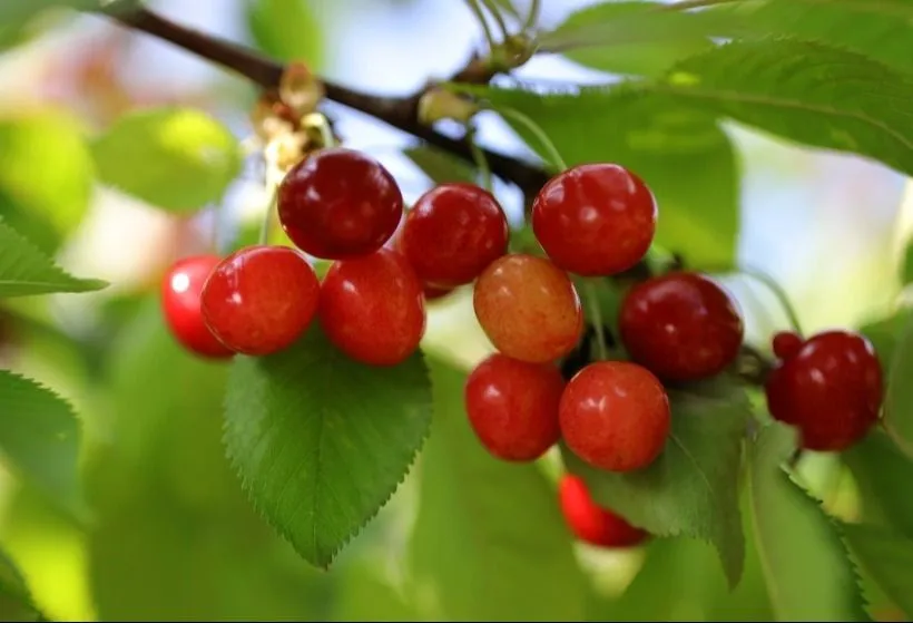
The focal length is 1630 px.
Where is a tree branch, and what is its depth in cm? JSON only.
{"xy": [340, 95], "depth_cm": 32.0}
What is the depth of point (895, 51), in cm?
28.8
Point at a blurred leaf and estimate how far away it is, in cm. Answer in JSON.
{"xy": [650, 154], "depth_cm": 33.1}
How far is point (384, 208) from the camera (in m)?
0.26
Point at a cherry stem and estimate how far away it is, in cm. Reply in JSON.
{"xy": [596, 319], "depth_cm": 28.2}
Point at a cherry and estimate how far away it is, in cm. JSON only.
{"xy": [595, 218], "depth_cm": 25.4}
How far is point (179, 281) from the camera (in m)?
0.29
